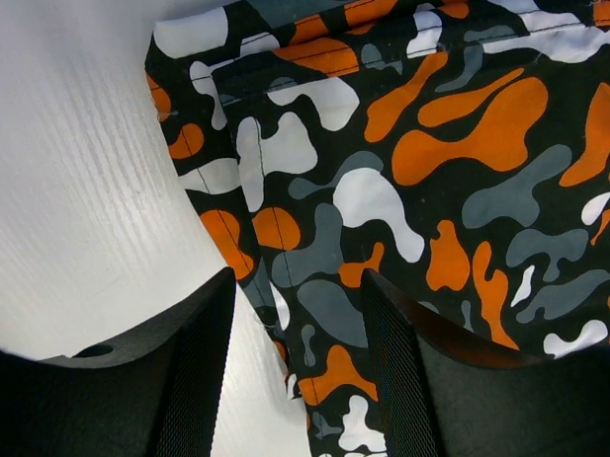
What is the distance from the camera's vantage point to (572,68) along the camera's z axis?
0.547ft

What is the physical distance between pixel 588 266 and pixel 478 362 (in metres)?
0.206

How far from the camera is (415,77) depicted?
0.526 ft

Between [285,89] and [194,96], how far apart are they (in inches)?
1.44

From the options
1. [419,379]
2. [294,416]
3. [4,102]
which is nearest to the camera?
[419,379]

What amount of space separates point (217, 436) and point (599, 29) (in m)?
0.329

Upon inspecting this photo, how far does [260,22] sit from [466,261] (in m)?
0.150

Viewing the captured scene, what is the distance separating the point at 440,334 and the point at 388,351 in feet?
0.072

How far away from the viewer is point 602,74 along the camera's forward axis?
0.555 feet

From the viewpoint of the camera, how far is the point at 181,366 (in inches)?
3.18

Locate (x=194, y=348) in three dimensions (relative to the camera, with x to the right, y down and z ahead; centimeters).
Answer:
(-2.6, 2.8, 9.0)

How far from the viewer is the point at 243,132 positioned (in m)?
0.162

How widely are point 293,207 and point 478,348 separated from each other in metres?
0.121

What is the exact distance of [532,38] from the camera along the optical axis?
0.516 ft

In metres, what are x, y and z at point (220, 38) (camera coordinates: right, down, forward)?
(-0.032, -0.072, 0.146)

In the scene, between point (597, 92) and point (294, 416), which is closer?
point (597, 92)

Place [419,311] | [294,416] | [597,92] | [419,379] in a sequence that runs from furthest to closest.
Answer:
[294,416] > [597,92] > [419,311] > [419,379]

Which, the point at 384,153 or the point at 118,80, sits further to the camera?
the point at 384,153

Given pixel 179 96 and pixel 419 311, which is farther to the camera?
pixel 179 96

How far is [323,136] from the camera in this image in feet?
0.551

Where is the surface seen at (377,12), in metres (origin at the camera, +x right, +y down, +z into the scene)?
(0.028, -0.084, 0.149)

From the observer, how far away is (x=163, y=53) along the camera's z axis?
145mm

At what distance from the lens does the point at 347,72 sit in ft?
0.506
